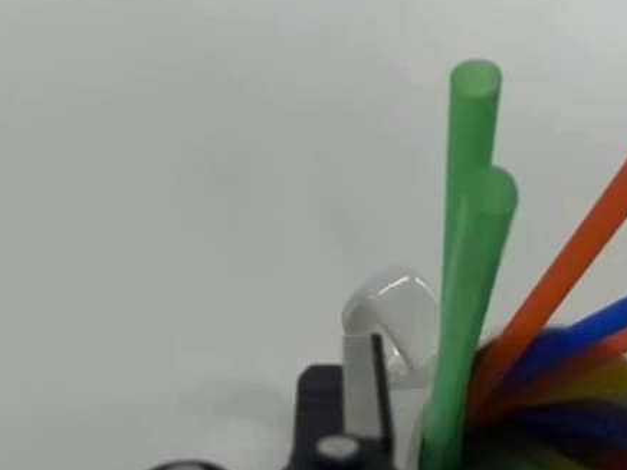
Query: does point 261,5 exceed 80 cm in distance from the camera
Return a boolean.
Result: False
Query: So how far is point 213,429 from point 0,383 (cm)?
Result: About 7.6 cm.
Query: Does point 213,429 lie beyond 20 cm of the camera? Return a boolean.
Result: True
